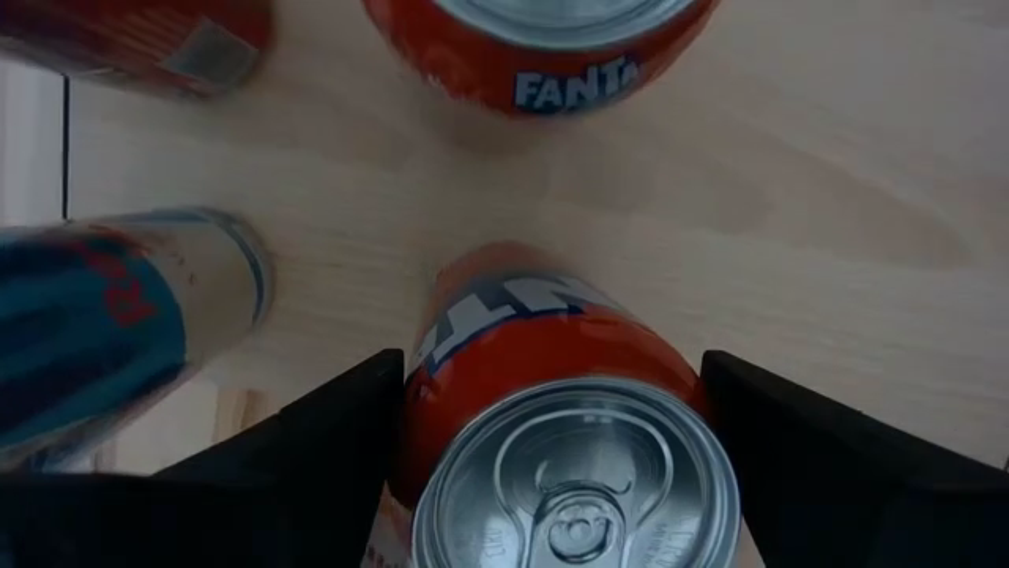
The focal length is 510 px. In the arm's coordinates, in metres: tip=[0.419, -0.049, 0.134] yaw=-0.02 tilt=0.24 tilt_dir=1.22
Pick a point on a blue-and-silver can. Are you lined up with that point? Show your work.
Blue-and-silver can: at (111, 333)
Spot straight below the gripper: (554, 377)
Gap right in the image ≈ -0.093 m
Gap up in the image ≈ 0.010 m
Image right, in the arm's axes = (cos(yaw), sin(yaw)) = (cos(-0.02), sin(-0.02)) = (1.000, -0.020)
Image up, in the arm's axes = (-sin(yaw), cos(yaw)) = (0.020, 1.000)
Move = gap right · image right + gap up · image up = -0.093 · (1.000, -0.020) + 0.010 · (0.020, 1.000) = (-0.093, 0.012) m
New position = tip + move = (0.419, -0.049) + (-0.093, 0.012) = (0.326, -0.037) m
Length of the move = √((-0.093)² + 0.012²) = 0.094 m
Lined up (within 0.02 m)? 0.094 ≥ 0.02, so no
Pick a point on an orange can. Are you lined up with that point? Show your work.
Orange can: at (552, 426)
Spot straight below the gripper: (554, 377)
Gap right in the image ≈ -0.005 m
Gap up in the image ≈ 0.002 m
Image right, in the arm's axes = (cos(yaw), sin(yaw)) = (cos(-0.02), sin(-0.02)) = (1.000, -0.020)
Image up, in the arm's axes = (-sin(yaw), cos(yaw)) = (0.020, 1.000)
Move = gap right · image right + gap up · image up = -0.005 · (1.000, -0.020) + 0.002 · (0.020, 1.000) = (-0.005, 0.002) m
New position = tip + move = (0.419, -0.049) + (-0.005, 0.002) = (0.414, -0.047) m
Length of the move = √((-0.005)² + 0.002²) = 0.005 m
Lined up (within 0.02 m)? 0.005 < 0.02, so yes
